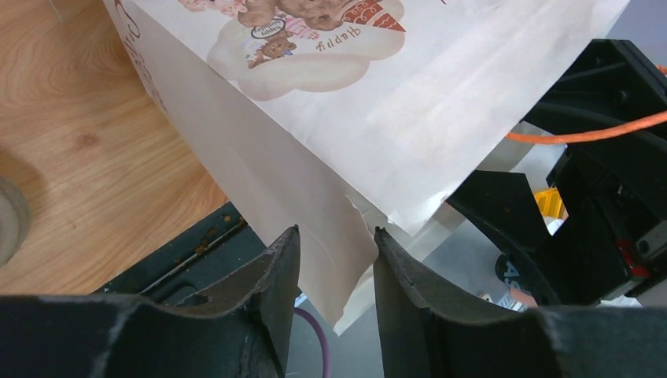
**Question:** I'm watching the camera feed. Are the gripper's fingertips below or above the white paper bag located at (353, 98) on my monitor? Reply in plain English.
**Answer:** The gripper's fingertips appear below the white paper bag located at (353, 98) in the frame.

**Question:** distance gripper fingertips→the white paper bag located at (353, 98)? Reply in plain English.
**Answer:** Measured at the fingertips, my distance to the white paper bag located at (353, 98) is 5.7cm.

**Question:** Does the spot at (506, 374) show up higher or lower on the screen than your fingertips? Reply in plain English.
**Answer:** The spot at (506, 374) is lower in the 2D image.

